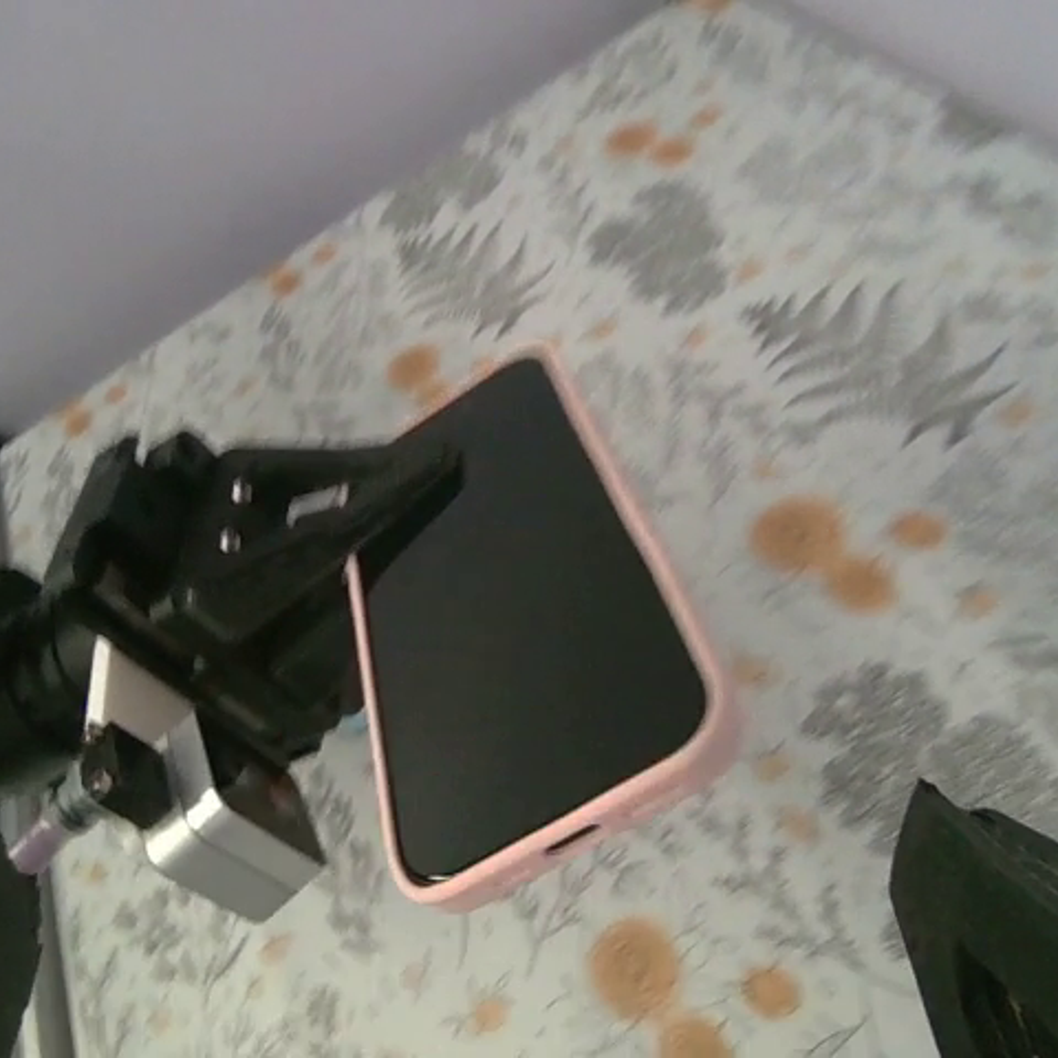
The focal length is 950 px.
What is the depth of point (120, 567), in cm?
25.8
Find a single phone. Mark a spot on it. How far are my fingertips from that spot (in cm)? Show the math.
Where the fingertips would meet: at (481, 874), depth ≈ 9.5 cm
Single phone: at (527, 631), depth ≈ 20.2 cm
Ahead = object depth − fingertip depth = 20.2 − 9.5 = 10.7 cm
Right of the fingertips ≈ 1.2 cm
Down from the fingertips ≈ -1.4 cm
Straight-line distance = √(ahead² + right² + down²) = √(10.7² + 1.2² + (-1.4)²) = 10.9 cm
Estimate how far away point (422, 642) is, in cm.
21.9
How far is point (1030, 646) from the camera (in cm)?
40.5
